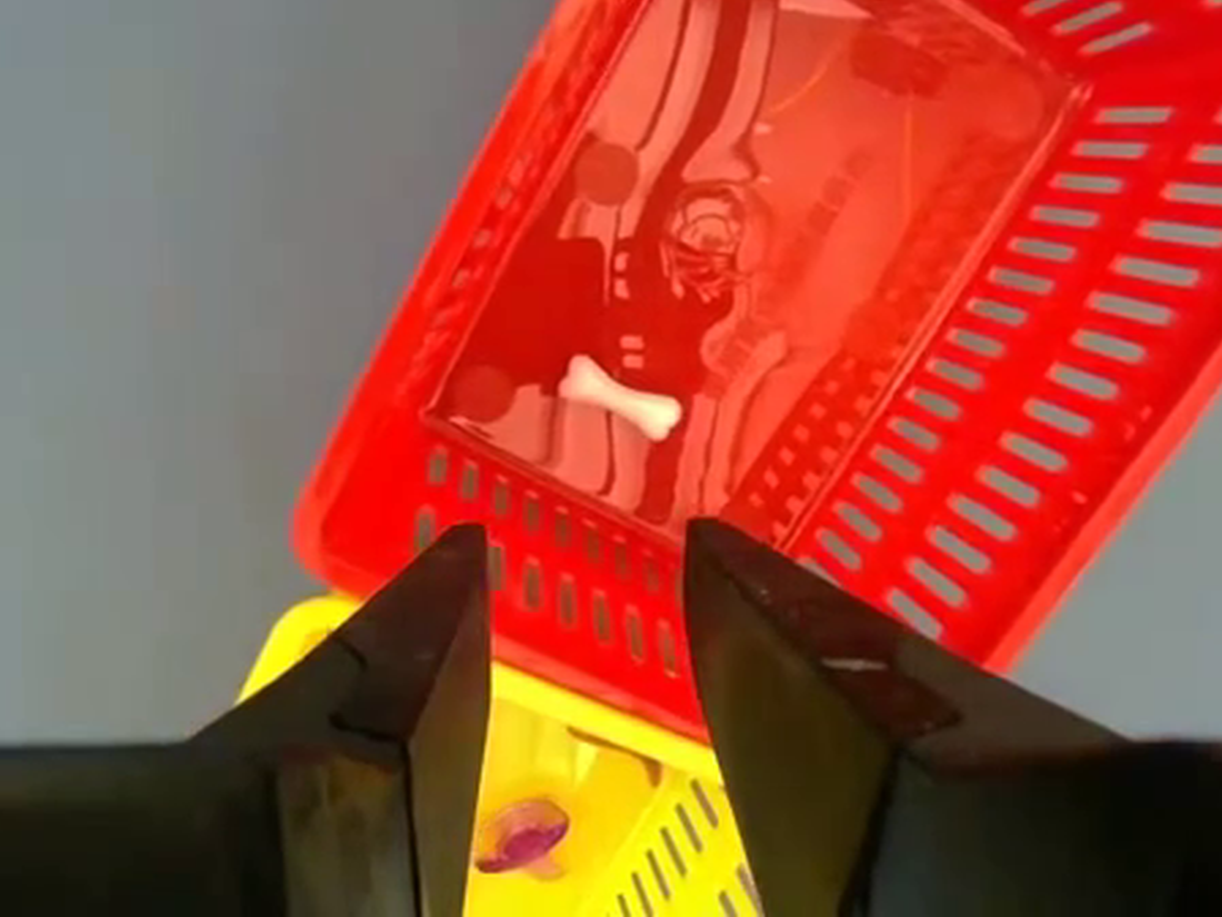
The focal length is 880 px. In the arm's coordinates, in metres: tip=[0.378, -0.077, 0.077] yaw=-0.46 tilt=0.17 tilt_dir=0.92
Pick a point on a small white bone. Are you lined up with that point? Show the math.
Small white bone: pixel (643, 409)
Spot straight below the gripper: (536, 444)
Offset right in the picture ≈ 0.022 m
Offset up in the picture ≈ 0.008 m
Picture right, in the arm's axes = (cos(yaw), sin(yaw)) = (cos(-0.46), sin(-0.46)) = (0.896, -0.444)
Picture up, in the arm's axes = (-sin(yaw), cos(yaw)) = (0.444, 0.896)
Move = offset right × picture right + offset up × picture up = 0.022 × (0.896, -0.444) + 0.008 × (0.444, 0.896) = (0.023, -0.003) m
New position = tip + move = (0.378, -0.077) + (0.023, -0.003) = (0.401, -0.080) m
Length of the move = √(0.023² + (-0.003)²) = 0.023 m
Lined up (within 0.02 m)? 0.023 ≥ 0.02, so no
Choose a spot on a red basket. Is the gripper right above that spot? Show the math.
Red basket: pixel (910, 199)
Spot straight below the gripper: (536, 444)
Offset right in the picture ≈ 0.075 m
Offset up in the picture ≈ 0.049 m
Picture right, in the arm's axes = (cos(yaw), sin(yaw)) = (cos(-0.46), sin(-0.46)) = (0.896, -0.444)
Picture up, in the arm's axes = (-sin(yaw), cos(yaw)) = (0.444, 0.896)
Move = offset right × picture right + offset up × picture up = 0.075 × (0.896, -0.444) + 0.049 × (0.444, 0.896) = (0.089, 0.011) m
New position = tip + move = (0.378, -0.077) + (0.089, 0.011) = (0.467, -0.066) m
Length of the move = √(0.089² + 0.011²) = 0.090 m
Lined up (within 0.02 m)? 0.090 ≥ 0.02, so no
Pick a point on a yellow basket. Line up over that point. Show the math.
Yellow basket: pixel (643, 861)
Spot straight below the gripper: (536, 444)
Offset right in the picture ≈ 0.026 m
Offset up in the picture ≈ -0.100 m
Picture right, in the arm's axes = (cos(yaw), sin(yaw)) = (cos(-0.46), sin(-0.46)) = (0.896, -0.444)
Picture up, in the arm's axes = (-sin(yaw), cos(yaw)) = (0.444, 0.896)
Move = offset right × picture right + offset up × picture up = 0.026 × (0.896, -0.444) + (-0.100) × (0.444, 0.896) = (-0.021, -0.101) m
New position = tip + move = (0.378, -0.077) + (-0.021, -0.101) = (0.357, -0.178) m
Length of the move = √((-0.021)² + (-0.101)²) = 0.103 m
Already lined up (within 0.02 m)? 0.103 ≥ 0.02, so no
